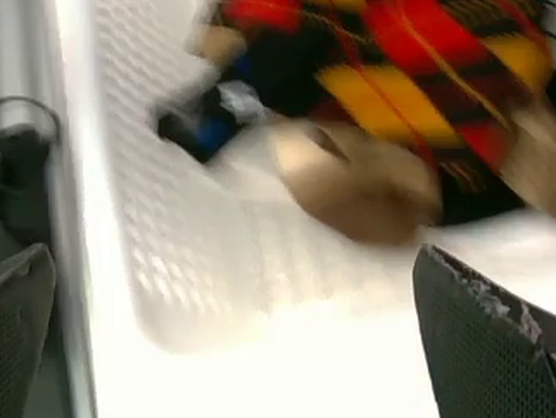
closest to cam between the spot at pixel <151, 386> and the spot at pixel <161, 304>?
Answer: spot at pixel <161, 304>
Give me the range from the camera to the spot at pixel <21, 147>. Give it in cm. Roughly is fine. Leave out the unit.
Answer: 40
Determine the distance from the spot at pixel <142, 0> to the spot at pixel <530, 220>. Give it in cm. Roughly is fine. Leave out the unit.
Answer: 25
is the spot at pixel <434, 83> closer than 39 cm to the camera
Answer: Yep.
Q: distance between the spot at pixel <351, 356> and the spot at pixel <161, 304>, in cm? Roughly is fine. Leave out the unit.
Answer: 10
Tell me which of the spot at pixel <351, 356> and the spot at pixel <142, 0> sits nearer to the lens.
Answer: spot at pixel <351, 356>
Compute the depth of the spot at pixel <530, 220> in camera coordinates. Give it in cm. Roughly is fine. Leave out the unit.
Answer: 31
